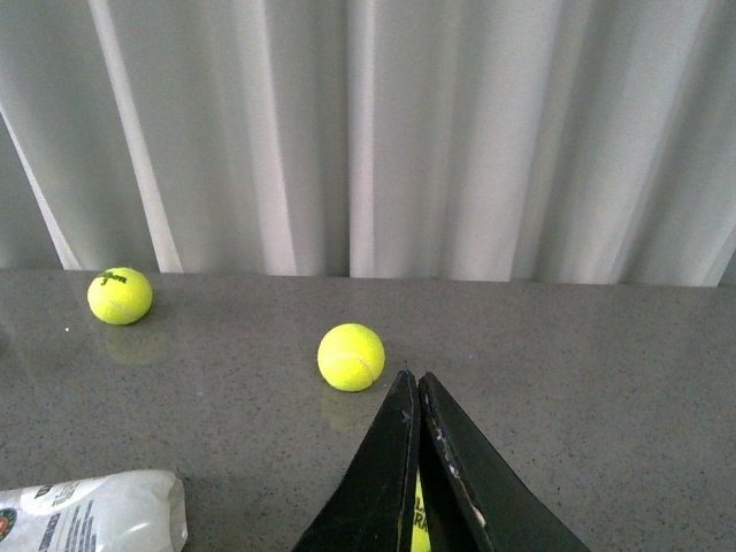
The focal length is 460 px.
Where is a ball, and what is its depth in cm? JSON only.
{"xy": [351, 355], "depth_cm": 43.8}
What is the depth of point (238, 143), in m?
0.60
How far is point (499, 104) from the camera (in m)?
0.54
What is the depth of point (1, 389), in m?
0.47
